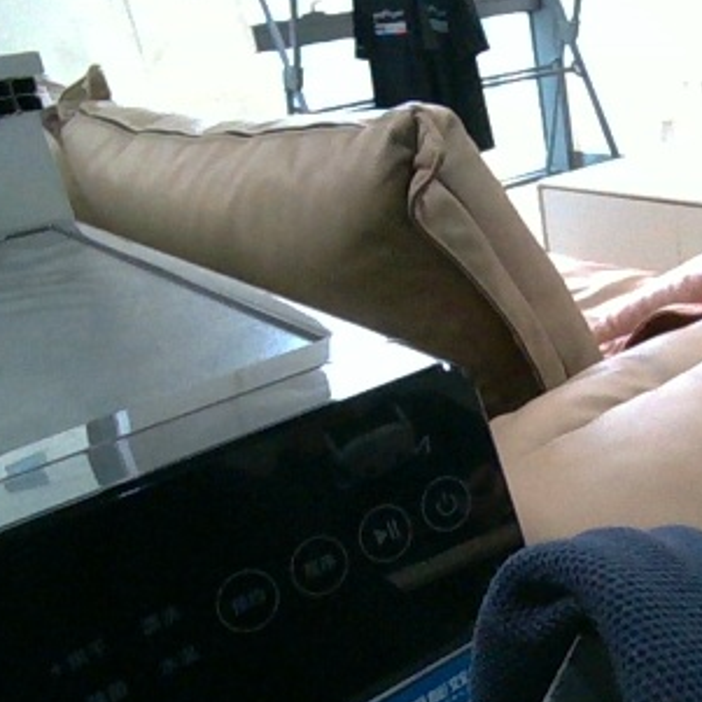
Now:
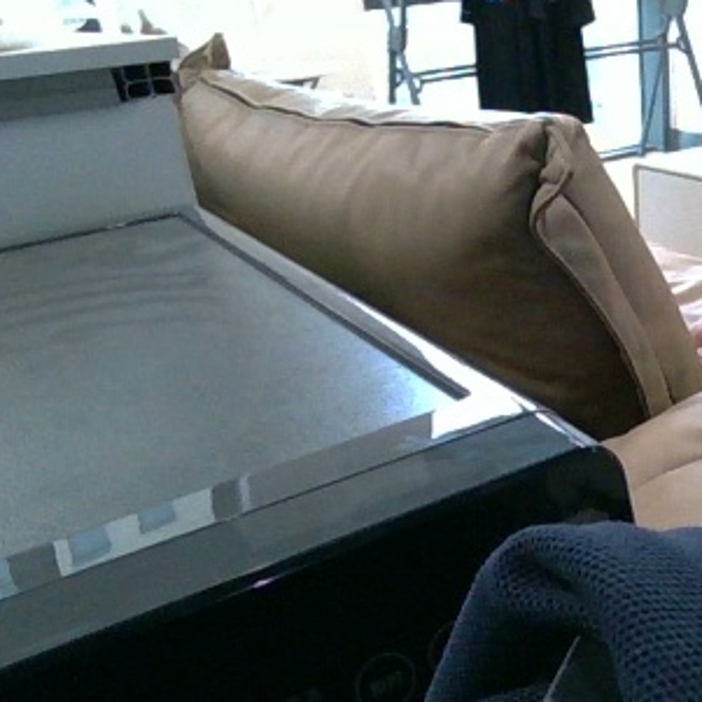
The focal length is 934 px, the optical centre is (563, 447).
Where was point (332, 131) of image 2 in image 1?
[213, 145]
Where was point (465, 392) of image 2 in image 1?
[324, 335]
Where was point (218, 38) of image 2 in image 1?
[95, 69]
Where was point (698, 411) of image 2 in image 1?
[589, 381]
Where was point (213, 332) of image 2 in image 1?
[80, 316]
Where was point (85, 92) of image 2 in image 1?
out of view
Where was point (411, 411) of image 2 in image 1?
[269, 355]
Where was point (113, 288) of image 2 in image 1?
out of view
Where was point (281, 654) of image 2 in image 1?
[131, 570]
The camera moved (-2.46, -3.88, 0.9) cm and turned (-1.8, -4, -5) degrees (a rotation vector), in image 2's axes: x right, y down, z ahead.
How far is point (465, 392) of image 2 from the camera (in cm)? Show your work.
Same point in image 1: (324, 335)
Lens distortion: small
Without the rotation = (324, 335) rotated by (1.8, 4, 5) degrees = (403, 290)
Shift in y = 290 - 392 = -102 px
Pixels from centre = 290 - 447 = -157 px
Depth = (focal length * move down - pixels from centre * move ahead) / shift = (934 * (-3.88) - (-157) * 0.9) / (-102) = (-3623.92 - (-141.3)) / (-102) = -3482.62 / (-102) = 34.1 cm
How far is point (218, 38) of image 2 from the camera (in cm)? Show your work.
Same point in image 1: (95, 69)
Lens distortion: small
Without the rotation = (95, 69) rotated by (1.8, 4, 5) degrees = (203, 11)
Shift in y = 11 - 38 = -27 px
Pixels from centre = 11 - 447 = -436 px
Depth = (focal length * move down - pixels from centre * move ahead) / shift = (934 * (-3.88) - (-436) * 0.9) / (-27) = (-3623.92 - (-392.4)) / (-27) = -3231.52 / (-27) = 119.7 cm
